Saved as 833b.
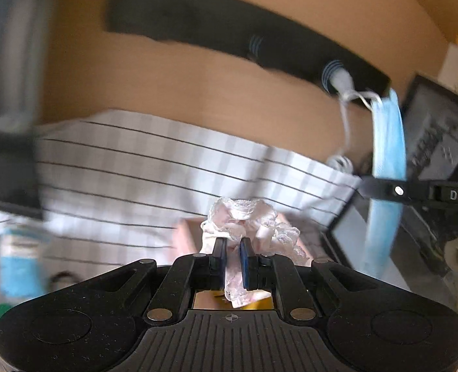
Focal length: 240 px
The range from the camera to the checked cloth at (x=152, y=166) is 0.37m.
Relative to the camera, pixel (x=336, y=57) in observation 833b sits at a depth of 0.32m.
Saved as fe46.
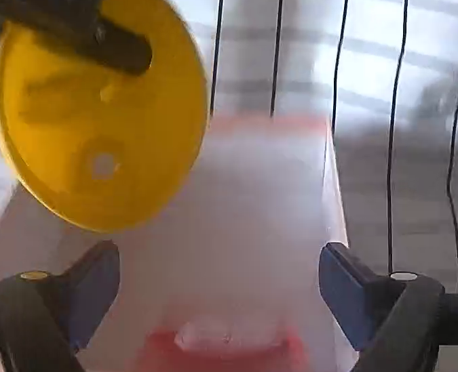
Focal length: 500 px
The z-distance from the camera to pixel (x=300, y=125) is 0.33m.
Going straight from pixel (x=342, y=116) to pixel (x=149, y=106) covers 0.18m.
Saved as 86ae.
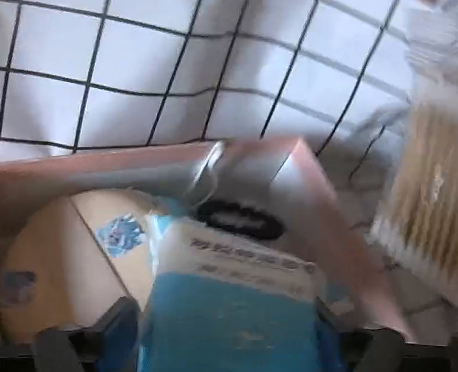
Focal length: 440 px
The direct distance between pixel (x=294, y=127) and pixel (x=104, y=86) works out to 0.13m.
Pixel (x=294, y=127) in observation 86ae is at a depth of 0.29m.
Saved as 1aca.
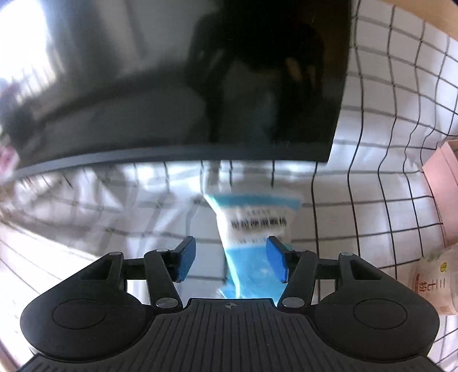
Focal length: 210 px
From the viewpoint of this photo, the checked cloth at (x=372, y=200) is 0.20m away.
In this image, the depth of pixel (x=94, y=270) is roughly 0.07m.
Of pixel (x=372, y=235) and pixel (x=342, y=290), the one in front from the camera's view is pixel (x=342, y=290).
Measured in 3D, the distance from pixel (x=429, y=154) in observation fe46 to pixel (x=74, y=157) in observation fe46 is 0.25m.
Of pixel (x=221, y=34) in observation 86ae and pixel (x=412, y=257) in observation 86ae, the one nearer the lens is pixel (x=412, y=257) in observation 86ae.
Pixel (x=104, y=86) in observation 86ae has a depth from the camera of 0.22m.
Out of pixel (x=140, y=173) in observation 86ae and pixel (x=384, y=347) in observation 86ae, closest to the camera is pixel (x=384, y=347) in observation 86ae.
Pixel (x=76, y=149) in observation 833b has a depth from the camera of 0.32m.
